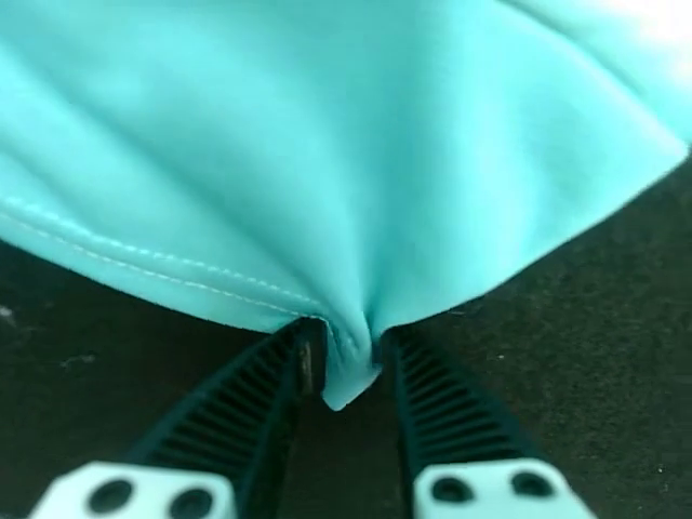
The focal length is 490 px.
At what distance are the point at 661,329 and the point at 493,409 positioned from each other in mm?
55

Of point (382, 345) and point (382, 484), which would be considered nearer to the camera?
point (382, 345)

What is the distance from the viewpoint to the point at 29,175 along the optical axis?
9.9 centimetres

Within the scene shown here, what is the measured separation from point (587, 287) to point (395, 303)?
0.044 metres

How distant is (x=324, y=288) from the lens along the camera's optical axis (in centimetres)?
11.8

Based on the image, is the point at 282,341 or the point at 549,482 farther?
the point at 282,341

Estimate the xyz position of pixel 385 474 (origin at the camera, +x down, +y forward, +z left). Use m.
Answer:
(0.074, 0.170, -0.010)

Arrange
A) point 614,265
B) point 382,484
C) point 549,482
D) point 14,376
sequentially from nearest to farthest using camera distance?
point 549,482 < point 614,265 < point 14,376 < point 382,484

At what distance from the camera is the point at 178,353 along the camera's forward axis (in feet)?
0.422

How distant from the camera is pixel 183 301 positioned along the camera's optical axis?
11.6 cm

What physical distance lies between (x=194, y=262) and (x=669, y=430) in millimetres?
142

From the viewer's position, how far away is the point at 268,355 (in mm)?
109

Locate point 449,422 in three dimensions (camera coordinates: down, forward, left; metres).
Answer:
(0.030, 0.091, -0.017)

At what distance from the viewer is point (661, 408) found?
0.136 metres

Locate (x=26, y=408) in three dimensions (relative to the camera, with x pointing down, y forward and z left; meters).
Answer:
(0.045, 0.148, 0.100)

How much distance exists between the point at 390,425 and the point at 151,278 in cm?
8.3

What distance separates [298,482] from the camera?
175 mm

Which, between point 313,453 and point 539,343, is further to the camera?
point 313,453

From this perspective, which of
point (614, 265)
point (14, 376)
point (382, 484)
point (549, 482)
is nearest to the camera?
point (549, 482)

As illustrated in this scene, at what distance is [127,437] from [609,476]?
0.159 meters

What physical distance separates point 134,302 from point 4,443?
0.096 m

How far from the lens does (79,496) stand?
2.80 inches

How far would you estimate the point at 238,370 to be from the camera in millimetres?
104
